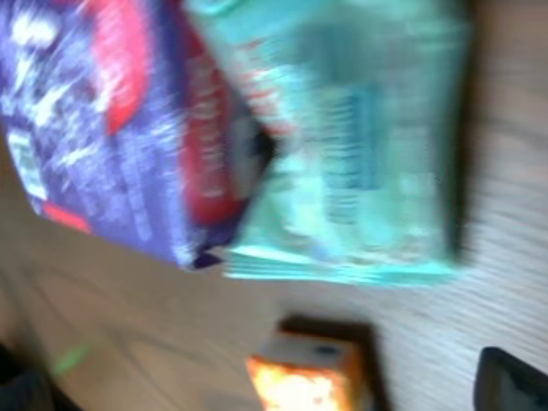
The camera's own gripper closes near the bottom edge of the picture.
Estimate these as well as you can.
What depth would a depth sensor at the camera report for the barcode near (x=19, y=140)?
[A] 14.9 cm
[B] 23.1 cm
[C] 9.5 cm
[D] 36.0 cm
[B] 23.1 cm
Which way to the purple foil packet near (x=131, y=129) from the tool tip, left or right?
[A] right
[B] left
[B] left
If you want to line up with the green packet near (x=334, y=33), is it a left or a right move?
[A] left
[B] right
[B] right
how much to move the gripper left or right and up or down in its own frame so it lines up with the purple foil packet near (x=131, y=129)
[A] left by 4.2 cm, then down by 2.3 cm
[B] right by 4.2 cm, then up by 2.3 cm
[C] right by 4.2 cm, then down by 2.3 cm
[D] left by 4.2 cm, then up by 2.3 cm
[D] left by 4.2 cm, then up by 2.3 cm
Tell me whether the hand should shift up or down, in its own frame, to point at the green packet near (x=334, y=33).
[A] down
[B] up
[B] up
